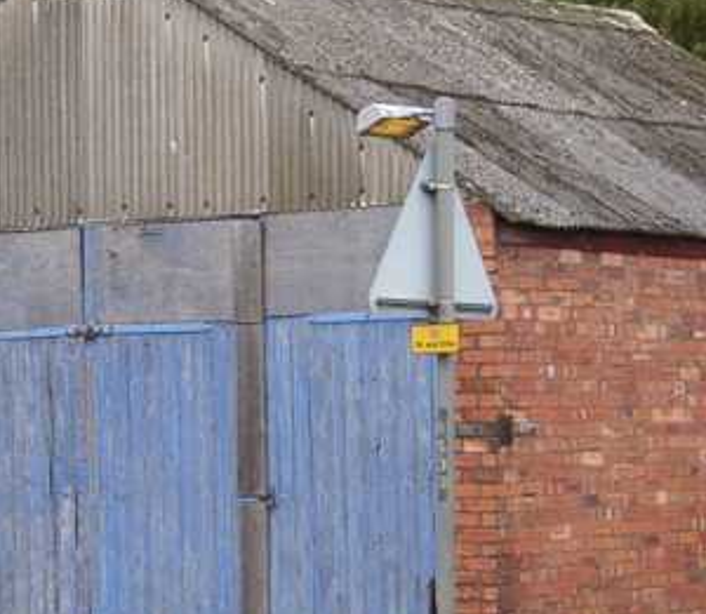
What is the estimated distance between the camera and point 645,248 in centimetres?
1622

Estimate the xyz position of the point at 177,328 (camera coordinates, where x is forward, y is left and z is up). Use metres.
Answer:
(16.28, 1.08, -0.13)

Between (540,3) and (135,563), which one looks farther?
(540,3)

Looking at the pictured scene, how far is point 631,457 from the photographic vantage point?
52.7ft

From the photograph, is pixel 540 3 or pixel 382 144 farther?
pixel 540 3

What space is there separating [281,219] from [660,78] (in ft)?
17.2

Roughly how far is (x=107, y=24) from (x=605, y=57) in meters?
4.92

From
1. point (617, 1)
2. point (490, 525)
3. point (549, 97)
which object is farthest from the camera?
point (617, 1)

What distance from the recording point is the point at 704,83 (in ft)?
67.5

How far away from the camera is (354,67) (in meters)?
16.5

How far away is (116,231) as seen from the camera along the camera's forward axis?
16553mm

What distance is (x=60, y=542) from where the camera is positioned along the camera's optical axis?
16734mm

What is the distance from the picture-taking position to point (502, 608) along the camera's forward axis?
591 inches

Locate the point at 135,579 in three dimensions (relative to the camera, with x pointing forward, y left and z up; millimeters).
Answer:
(16435, 1352, -1696)

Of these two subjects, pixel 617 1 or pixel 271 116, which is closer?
pixel 271 116

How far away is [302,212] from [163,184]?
1.08 meters

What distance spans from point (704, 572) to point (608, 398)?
1536mm

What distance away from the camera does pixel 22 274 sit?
1693cm

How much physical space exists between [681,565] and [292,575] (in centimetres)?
248

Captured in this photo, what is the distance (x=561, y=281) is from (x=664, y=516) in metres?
1.80

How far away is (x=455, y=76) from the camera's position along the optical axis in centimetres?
1755

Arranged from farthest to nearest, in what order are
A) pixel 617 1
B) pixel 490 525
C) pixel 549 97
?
pixel 617 1
pixel 549 97
pixel 490 525

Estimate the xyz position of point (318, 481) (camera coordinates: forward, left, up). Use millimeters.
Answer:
(15731, 203, -1036)
